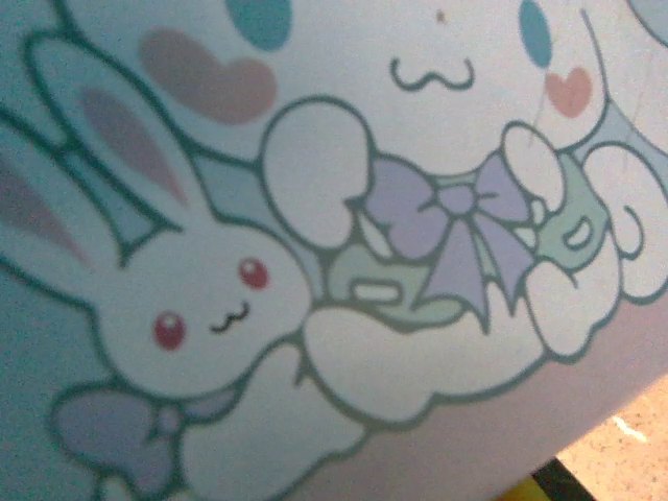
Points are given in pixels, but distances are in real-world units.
A straight line from pixel (375, 134) to pixel (460, 286) would be 1.6 cm long.
The camera depth at pixel (262, 112) is 3.3 cm.
Seen from the camera, pixel (603, 432) lies at a depth of 20.5 cm.
Of the two, pixel (174, 118) and pixel (650, 423), the one nearest the camera is pixel (174, 118).
The camera's distance to pixel (460, 286) comes out to 3.9 cm.
The distance between the lens and pixel (375, 134) is 3.6 cm.
In camera coordinates, pixel (355, 216) has a depth of 3.6 cm.
